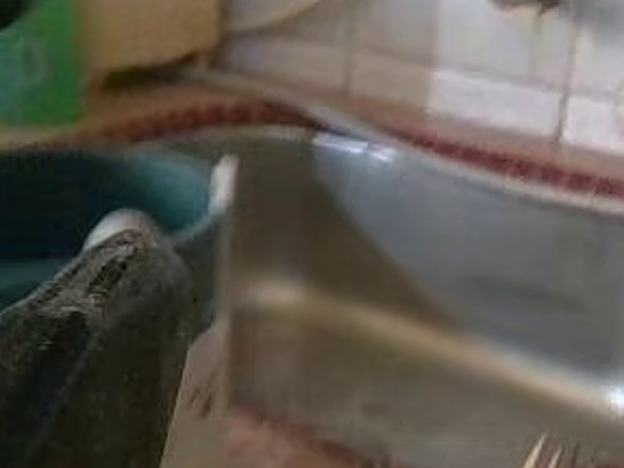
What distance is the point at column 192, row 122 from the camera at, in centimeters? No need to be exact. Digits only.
65
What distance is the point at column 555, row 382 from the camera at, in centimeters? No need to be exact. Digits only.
58
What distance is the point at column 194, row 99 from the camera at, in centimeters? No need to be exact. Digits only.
68
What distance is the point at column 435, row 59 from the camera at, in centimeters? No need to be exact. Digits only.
68
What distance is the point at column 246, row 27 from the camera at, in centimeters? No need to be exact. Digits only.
77
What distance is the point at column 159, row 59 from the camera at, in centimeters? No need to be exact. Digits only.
70
